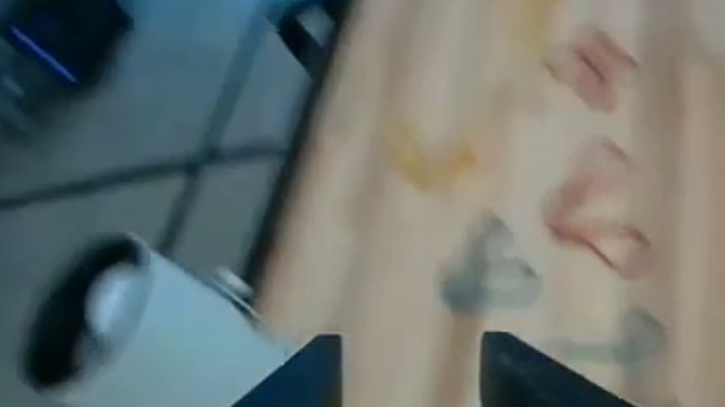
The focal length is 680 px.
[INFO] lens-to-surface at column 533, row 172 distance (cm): 52.3
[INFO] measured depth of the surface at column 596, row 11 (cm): 58.6
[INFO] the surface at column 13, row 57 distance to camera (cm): 341.1
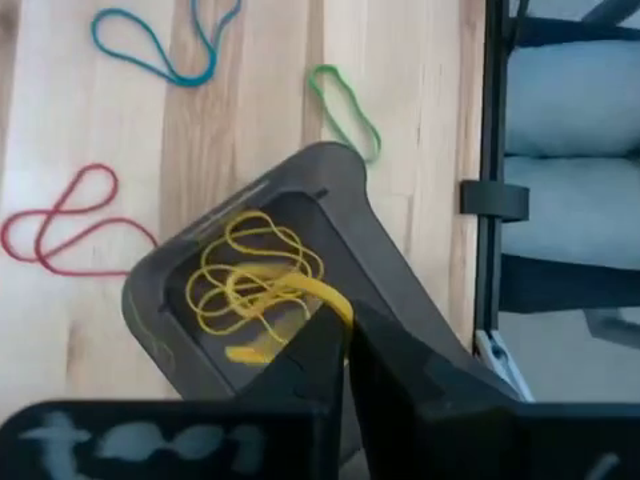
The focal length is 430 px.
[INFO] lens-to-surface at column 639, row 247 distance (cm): 64.3
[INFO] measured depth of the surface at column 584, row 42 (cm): 66.3
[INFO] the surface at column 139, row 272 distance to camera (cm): 26.5
